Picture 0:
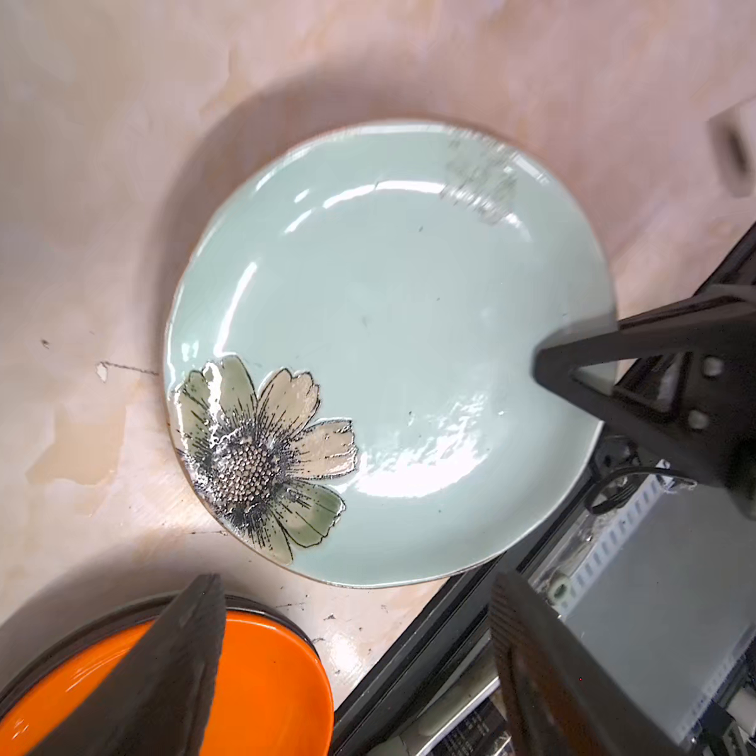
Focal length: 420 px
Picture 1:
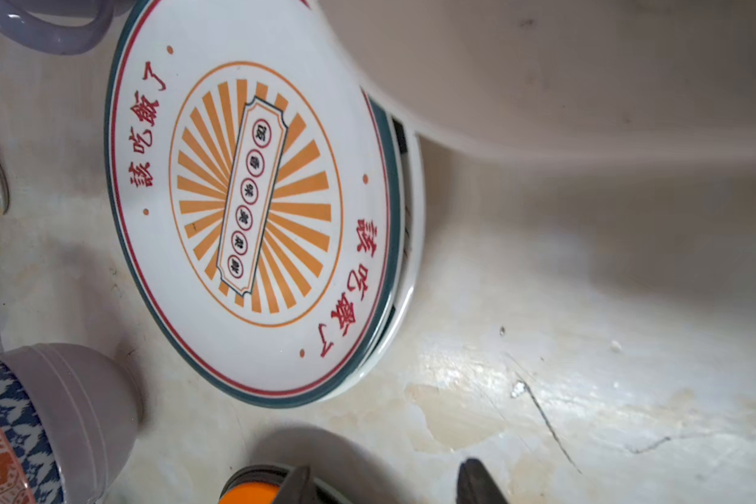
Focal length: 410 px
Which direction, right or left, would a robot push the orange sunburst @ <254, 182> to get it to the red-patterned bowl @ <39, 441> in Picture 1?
left
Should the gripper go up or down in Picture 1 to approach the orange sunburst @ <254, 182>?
up
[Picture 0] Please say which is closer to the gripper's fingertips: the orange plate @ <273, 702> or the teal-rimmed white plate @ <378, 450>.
the teal-rimmed white plate
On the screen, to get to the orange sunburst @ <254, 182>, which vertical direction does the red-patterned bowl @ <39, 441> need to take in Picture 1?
up
